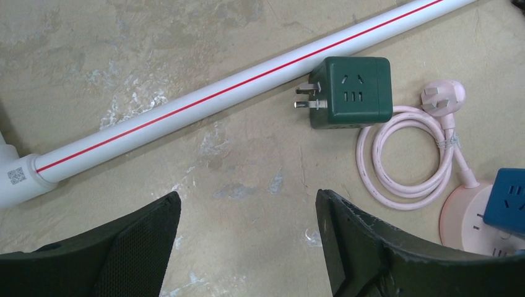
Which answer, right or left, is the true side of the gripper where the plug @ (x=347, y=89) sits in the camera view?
right

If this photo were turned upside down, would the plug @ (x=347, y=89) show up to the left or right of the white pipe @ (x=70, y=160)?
left

